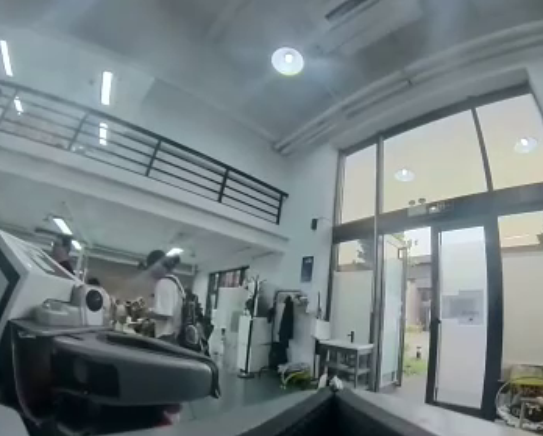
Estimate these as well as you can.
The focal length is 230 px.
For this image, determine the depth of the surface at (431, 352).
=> About 2.29 m.
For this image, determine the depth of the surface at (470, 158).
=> About 2.89 m.
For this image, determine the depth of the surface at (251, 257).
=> About 6.37 m.
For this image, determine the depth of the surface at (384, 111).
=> About 4.12 m.
